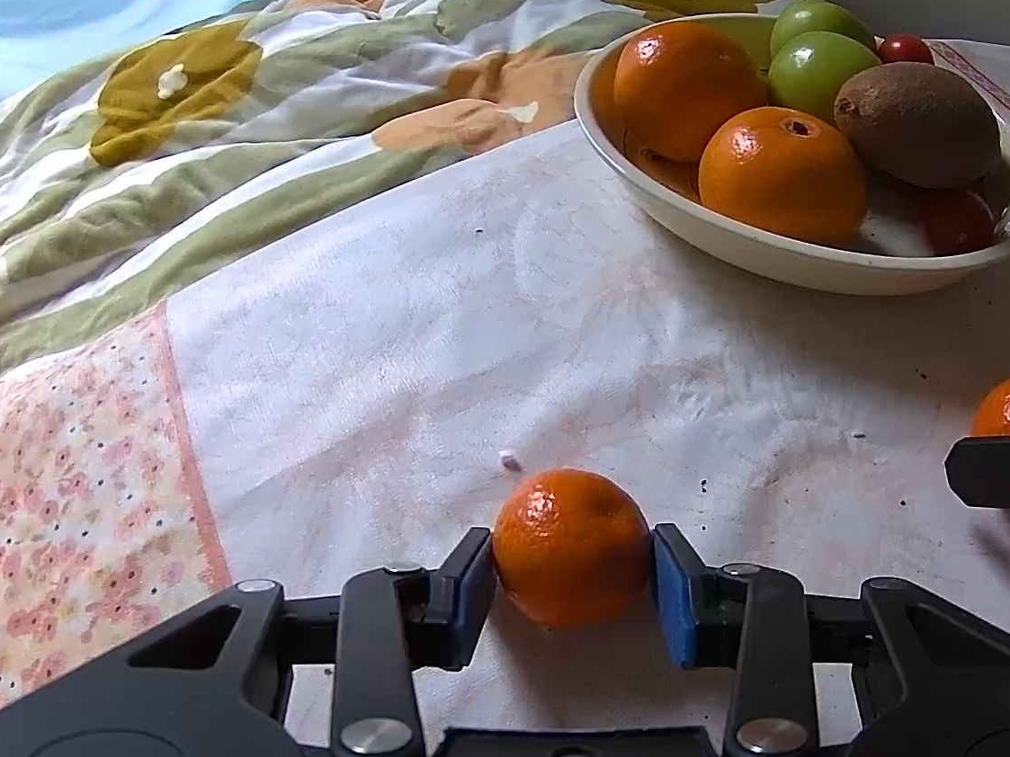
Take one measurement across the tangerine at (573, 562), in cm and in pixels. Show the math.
Physical span ~ 3.5 cm
Opposite edges: (573, 467), (573, 627)
Span in pixels = 627 - 467 = 160 px
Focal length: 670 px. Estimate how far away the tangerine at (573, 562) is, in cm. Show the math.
Distance = focal length * physical span / span in pixels = 670 * 3.5 / 160 = 14.7 cm
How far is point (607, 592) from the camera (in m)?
0.136
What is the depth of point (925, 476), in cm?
18.1
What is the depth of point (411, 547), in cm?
17.6
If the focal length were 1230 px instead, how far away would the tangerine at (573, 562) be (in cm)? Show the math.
Distance = focal length * physical span / span in pixels = 1230 * 3.5 / 160 = 26.9 cm
